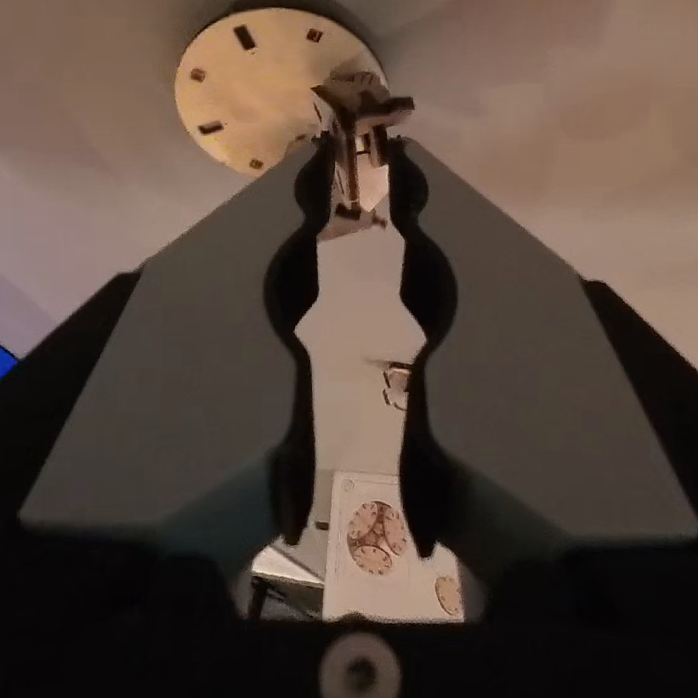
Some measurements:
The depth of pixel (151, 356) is 0.084 m.
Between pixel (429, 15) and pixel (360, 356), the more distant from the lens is pixel (360, 356).
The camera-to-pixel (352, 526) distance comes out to 0.412 m.
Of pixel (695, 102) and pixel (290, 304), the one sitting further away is pixel (695, 102).
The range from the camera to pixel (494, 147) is 0.169 m.
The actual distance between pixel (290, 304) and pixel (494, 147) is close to 0.094 m.
